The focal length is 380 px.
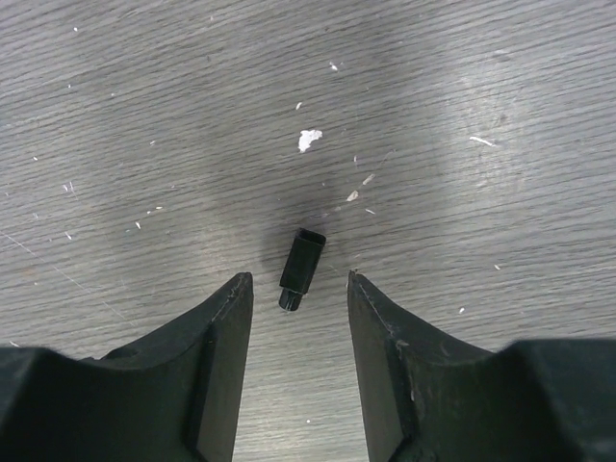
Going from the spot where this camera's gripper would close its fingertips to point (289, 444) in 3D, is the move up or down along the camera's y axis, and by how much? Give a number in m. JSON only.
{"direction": "down", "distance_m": 0.089}

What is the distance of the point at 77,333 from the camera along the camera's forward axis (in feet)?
0.608

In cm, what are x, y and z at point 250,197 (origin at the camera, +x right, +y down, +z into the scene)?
(-2.1, -1.5, 15.5)

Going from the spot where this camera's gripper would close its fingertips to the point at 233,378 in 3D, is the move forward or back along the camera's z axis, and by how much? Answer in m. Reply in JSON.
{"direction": "back", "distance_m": 0.044}

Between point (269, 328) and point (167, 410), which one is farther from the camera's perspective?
point (269, 328)

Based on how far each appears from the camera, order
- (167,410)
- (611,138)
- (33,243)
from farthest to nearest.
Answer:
(33,243) > (611,138) > (167,410)

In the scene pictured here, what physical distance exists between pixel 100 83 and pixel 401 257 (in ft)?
0.455

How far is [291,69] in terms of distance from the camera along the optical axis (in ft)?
0.454

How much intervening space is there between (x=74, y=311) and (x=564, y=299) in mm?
220

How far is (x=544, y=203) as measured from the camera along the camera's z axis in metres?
0.144

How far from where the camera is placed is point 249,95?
143mm

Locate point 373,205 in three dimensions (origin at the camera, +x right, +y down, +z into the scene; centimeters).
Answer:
(2.8, -1.2, 15.1)

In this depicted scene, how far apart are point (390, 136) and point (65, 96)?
129mm

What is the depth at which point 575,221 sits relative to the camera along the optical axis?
0.474ft

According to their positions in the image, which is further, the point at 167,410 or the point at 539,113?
the point at 539,113

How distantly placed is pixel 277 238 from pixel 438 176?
0.068m

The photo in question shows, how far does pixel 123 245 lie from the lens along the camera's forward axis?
0.551 feet

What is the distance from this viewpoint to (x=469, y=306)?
16.0 centimetres

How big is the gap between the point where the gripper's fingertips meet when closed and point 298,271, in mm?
5

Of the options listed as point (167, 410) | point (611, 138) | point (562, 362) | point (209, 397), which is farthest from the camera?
point (611, 138)

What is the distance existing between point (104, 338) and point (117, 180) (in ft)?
0.264

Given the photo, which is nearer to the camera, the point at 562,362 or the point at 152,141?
the point at 562,362

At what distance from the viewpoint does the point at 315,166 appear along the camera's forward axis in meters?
0.149

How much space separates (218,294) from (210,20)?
0.322 ft

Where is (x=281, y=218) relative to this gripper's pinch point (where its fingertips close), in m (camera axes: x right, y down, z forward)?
(-0.007, -0.025, 0.007)

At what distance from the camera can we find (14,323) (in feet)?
0.615

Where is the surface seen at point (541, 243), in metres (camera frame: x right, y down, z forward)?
(0.095, 0.003, 0.148)
